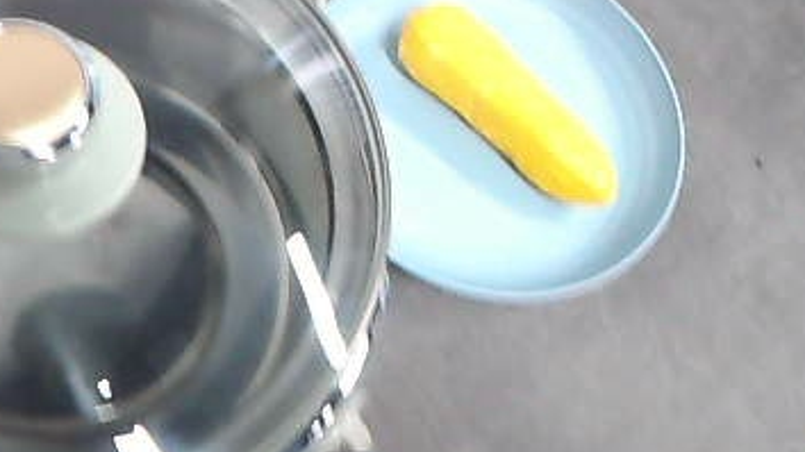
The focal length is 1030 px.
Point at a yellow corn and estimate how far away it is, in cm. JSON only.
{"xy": [453, 53], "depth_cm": 50.9}
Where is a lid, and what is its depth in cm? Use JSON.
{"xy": [7, 166], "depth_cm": 29.8}
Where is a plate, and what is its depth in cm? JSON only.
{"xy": [474, 228], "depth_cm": 51.6}
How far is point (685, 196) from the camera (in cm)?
54.7
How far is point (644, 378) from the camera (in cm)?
50.8
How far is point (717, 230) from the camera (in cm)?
54.4
